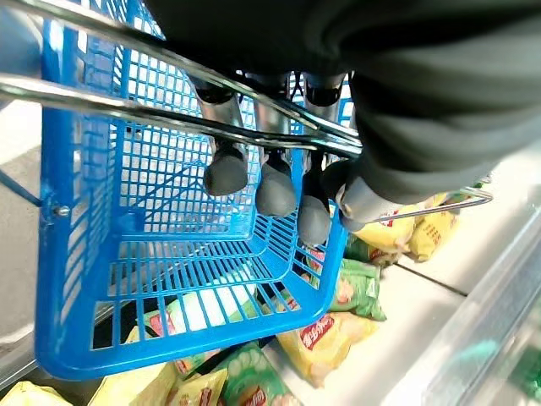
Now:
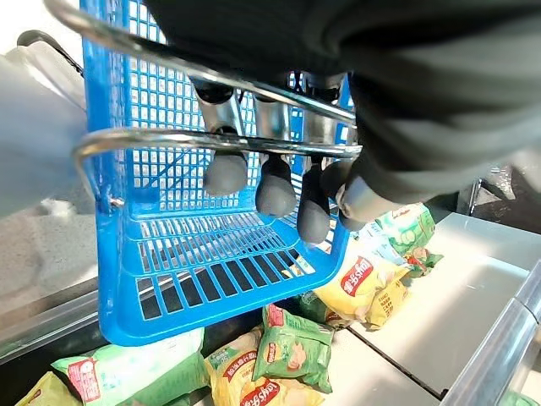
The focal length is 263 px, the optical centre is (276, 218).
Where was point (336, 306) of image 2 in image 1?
[376, 241]
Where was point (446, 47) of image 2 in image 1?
on the gripper
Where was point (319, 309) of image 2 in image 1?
[361, 249]
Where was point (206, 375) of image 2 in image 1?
hidden
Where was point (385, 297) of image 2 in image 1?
[429, 226]
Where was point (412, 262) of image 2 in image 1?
hidden
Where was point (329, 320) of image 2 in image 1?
[373, 258]
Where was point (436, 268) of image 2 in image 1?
[485, 188]
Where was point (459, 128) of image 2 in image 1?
on the gripper
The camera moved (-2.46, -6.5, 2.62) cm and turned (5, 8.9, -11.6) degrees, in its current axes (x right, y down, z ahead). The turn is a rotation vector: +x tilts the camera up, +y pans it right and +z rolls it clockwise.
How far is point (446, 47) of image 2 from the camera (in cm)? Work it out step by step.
Match in image 1: it moves with the camera, so can't triangulate
Depth by eye ≈ 4.6 cm
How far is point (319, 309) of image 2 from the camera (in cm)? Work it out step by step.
Match in image 1: (361, 249)
Lens distortion: small
With the camera's turn undone = (361, 249) rotated by (-5, -8.9, 11.6) degrees = (309, 283)
Disparity in y = 283 − 309 = -26 px
Pixels from centre = 283 − 218 = 65 px
Depth = (focal length × move down − pixels from centre × move ahead) / disparity = (263 × (-6.5) − 65 × 2.62) / (-26) = (-1709.5 − 170.3) / (-26) = -1879.8 / (-26) = 72.3 cm
